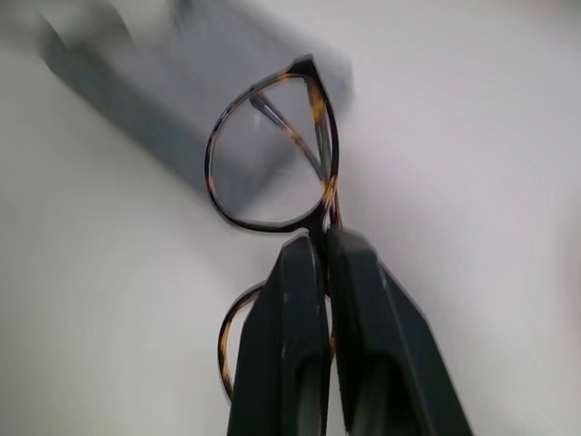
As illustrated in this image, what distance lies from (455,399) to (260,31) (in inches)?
10.57

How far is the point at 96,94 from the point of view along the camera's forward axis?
23.7cm

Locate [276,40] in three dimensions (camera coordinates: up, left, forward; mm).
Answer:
(133, 8, 269)

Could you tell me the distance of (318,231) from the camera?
0.366 feet

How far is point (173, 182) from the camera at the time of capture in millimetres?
213

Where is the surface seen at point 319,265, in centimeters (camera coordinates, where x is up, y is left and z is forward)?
(-1.0, -0.7, 7.7)

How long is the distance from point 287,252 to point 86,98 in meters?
0.219

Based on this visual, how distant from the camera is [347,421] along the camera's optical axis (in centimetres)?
7.1

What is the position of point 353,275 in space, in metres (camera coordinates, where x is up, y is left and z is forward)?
(-0.011, -0.013, 0.070)

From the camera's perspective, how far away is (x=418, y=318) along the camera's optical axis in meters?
0.067

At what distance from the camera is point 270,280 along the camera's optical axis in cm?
7.8

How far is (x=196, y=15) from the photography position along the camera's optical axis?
249 millimetres

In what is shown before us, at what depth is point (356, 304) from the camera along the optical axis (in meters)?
0.065

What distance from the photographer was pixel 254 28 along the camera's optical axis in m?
0.261
